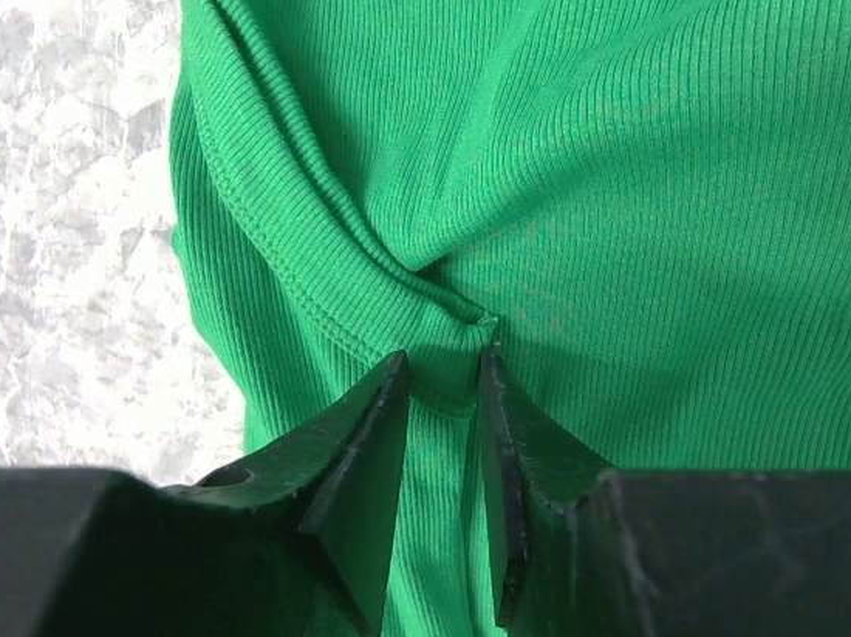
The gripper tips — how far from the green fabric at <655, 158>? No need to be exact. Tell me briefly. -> 7 cm.
